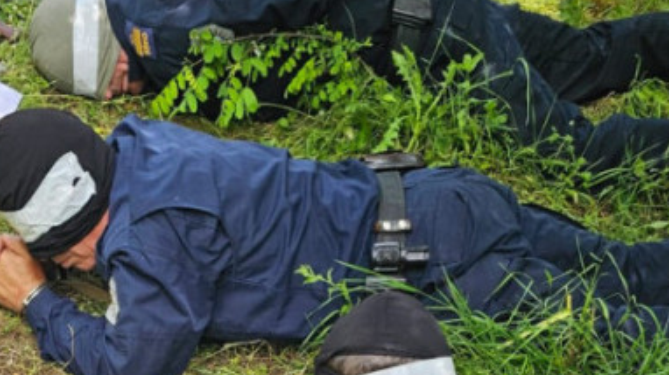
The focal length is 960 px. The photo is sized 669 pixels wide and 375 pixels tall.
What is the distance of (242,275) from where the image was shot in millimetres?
3449

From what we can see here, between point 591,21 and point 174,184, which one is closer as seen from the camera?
point 174,184

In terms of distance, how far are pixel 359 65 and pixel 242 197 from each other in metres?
1.37

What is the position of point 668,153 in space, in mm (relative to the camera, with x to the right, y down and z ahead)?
(1461, -147, 4391)

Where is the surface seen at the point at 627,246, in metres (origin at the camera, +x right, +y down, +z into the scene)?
(1.13, 0.23, 3.84)

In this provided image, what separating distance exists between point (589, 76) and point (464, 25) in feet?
2.93

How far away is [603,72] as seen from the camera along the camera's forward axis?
5.01 m

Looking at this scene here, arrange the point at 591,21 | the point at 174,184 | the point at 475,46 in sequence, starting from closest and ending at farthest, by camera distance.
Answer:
the point at 174,184, the point at 475,46, the point at 591,21

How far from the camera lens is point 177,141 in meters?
3.55

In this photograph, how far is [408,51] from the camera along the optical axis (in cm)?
439

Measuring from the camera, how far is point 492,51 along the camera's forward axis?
14.7ft

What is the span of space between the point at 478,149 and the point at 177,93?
1394 mm

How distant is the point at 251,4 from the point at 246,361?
166cm

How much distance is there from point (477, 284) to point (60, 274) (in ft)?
5.42

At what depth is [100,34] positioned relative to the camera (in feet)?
15.1

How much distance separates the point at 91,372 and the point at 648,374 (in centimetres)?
192

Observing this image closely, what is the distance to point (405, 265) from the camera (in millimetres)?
3500

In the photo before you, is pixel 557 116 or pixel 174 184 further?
pixel 557 116

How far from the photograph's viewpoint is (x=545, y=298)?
3490mm

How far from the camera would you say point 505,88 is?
4410 millimetres

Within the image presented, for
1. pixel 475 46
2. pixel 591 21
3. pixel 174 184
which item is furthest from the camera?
pixel 591 21

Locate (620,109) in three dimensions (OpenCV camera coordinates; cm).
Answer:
(142, -39, 497)

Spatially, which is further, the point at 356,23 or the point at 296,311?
the point at 356,23
